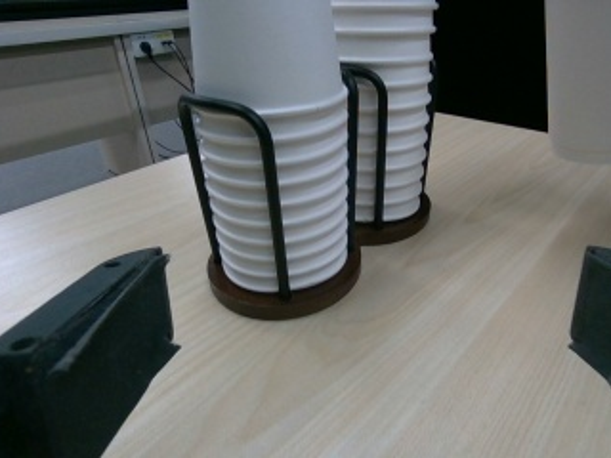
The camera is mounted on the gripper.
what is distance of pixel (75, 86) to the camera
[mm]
1415

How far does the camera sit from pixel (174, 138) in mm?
1744

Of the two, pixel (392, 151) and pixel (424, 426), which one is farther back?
pixel (392, 151)

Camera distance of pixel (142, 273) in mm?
82

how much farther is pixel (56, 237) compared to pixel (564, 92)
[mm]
105

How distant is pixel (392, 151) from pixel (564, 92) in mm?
115

